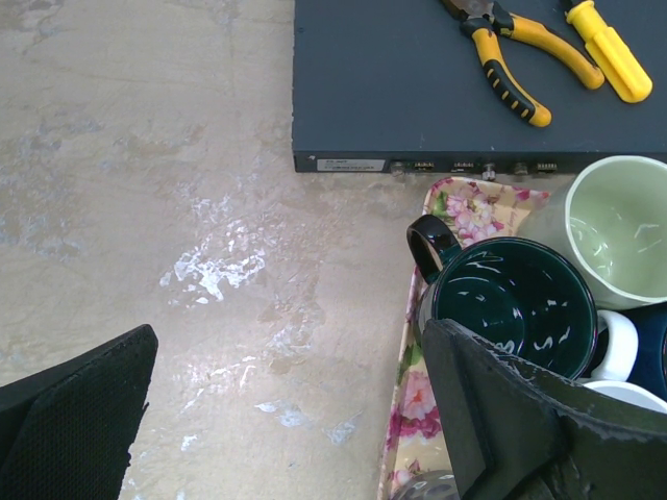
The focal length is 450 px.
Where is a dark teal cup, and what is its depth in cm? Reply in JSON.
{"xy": [508, 286], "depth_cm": 29.9}
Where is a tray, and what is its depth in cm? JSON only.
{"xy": [484, 208], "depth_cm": 34.4}
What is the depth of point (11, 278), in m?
0.33
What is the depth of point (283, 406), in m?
0.31
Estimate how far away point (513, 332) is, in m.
0.31
